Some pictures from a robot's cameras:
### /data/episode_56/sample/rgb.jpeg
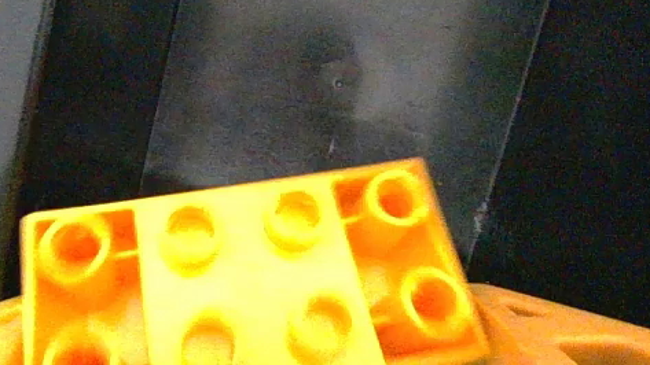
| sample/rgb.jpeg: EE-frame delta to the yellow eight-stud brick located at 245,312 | Left by 0.2 cm, then up by 2.0 cm, then back by 1.8 cm. |
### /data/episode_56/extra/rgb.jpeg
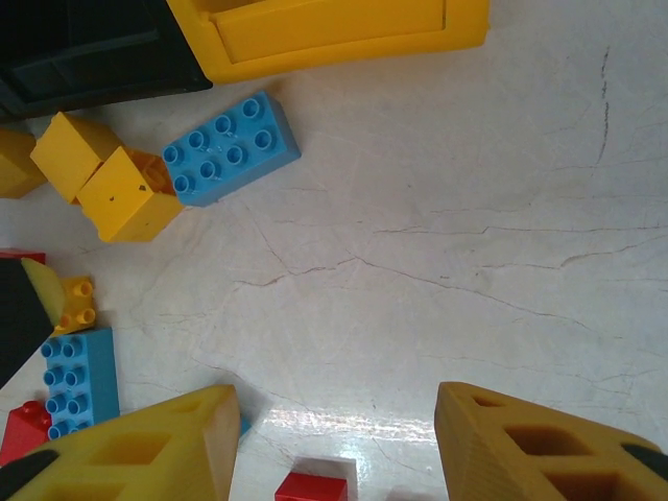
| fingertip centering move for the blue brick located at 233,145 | Left by 4.7 cm, then up by 3.2 cm. |
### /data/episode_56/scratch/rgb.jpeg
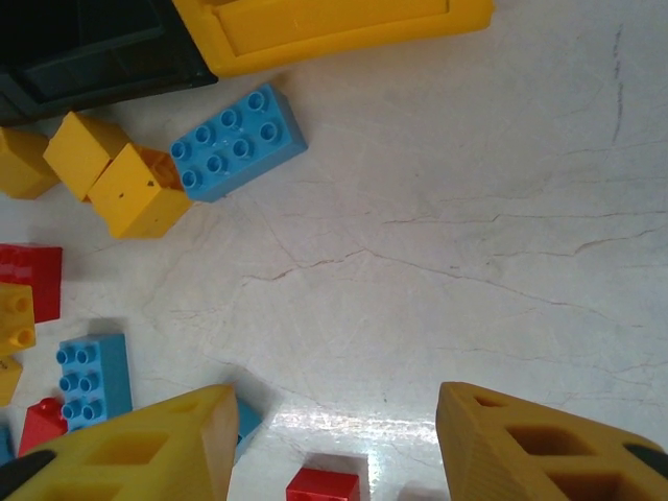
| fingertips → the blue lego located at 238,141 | 14.0 cm. |
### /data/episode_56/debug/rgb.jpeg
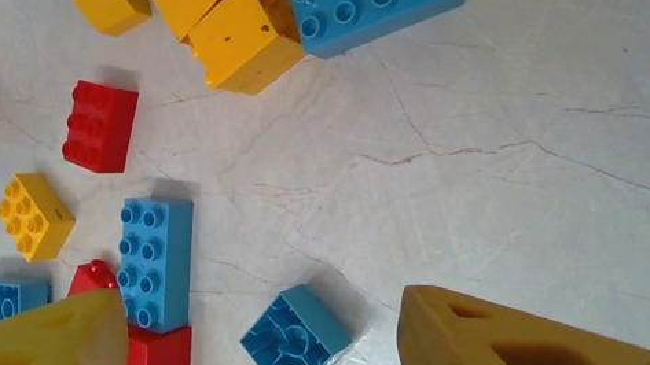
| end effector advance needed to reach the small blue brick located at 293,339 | 9.5 cm. |
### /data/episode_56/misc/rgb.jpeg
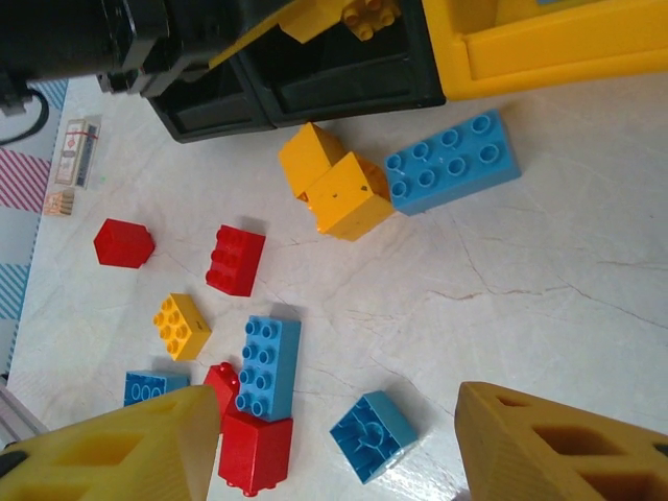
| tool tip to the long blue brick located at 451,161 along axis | 13.4 cm. |
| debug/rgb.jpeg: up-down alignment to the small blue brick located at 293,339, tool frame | Down by 11.4 cm. |
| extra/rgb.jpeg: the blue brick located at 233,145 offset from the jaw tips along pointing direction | 12.7 cm. |
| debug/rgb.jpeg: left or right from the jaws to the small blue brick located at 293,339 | Right. |
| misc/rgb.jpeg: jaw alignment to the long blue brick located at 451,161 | Right by 5.8 cm, then up by 2.3 cm. |
